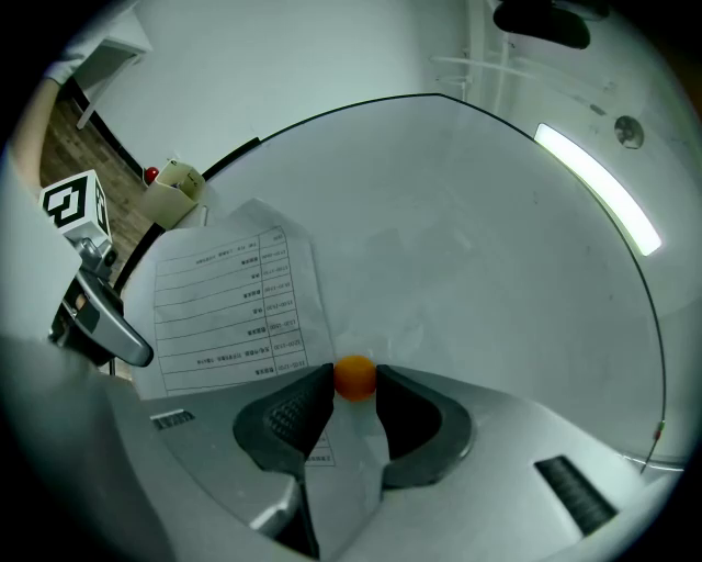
- depth of point column 338, row 212: 16.9 centimetres
- the paper seen at column 231, row 302 depth value: 14.1 centimetres
- point column 425, row 237 depth value: 14.2 centimetres
